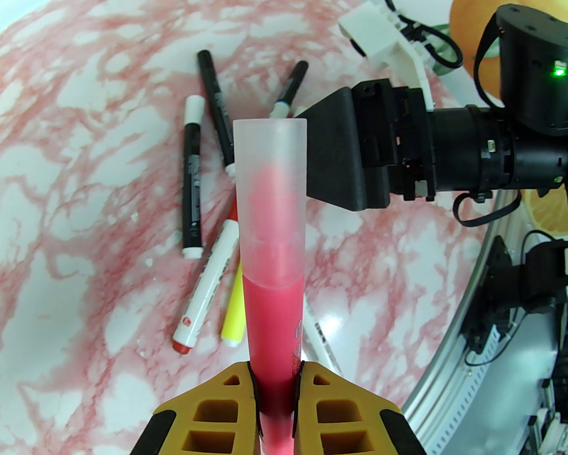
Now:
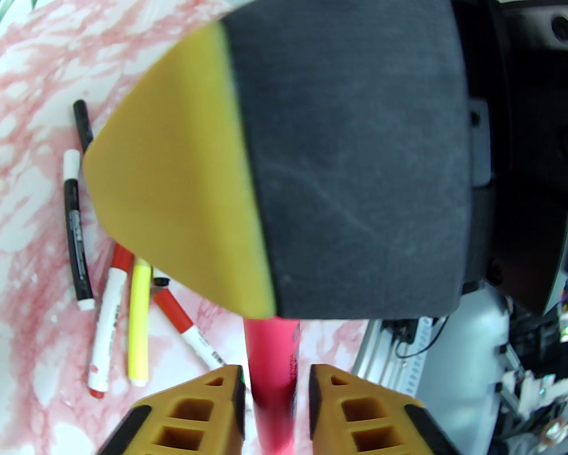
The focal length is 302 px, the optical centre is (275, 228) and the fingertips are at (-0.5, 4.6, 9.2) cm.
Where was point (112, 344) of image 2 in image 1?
[213, 298]
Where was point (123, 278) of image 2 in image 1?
[239, 232]
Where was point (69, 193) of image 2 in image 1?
[190, 136]
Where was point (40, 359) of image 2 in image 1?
[121, 303]
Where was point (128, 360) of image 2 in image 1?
[224, 318]
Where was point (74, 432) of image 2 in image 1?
[139, 386]
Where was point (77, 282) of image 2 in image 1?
[187, 228]
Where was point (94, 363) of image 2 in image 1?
[187, 315]
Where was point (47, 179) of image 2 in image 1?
[164, 120]
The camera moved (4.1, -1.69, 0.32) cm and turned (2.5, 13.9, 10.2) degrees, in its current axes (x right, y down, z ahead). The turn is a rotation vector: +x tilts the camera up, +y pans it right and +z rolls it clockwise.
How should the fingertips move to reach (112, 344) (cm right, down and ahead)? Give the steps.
Same point in image 1: (213, 298)
Lens distortion: too large to triangulate
Depth ≈ 19.9 cm
Right of the camera ≈ -13.0 cm
Down from the camera ≈ 9.2 cm
From the fingertips = (right, down, depth) − fingertips = (-13.0, 9.2, 19.9) − (-0.5, 4.6, 9.2) = (-12.5, 4.6, 10.7) cm
Between the fingers? no
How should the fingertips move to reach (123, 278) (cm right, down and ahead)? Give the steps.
Same point in image 1: (239, 232)
Lens distortion: too large to triangulate
Depth ≈ 21.2 cm
Right of the camera ≈ -12.1 cm
Down from the camera ≈ 3.9 cm
From the fingertips = (right, down, depth) − fingertips = (-12.1, 3.9, 21.2) − (-0.5, 4.6, 9.2) = (-11.6, -0.7, 12.0) cm
Between the fingers? no
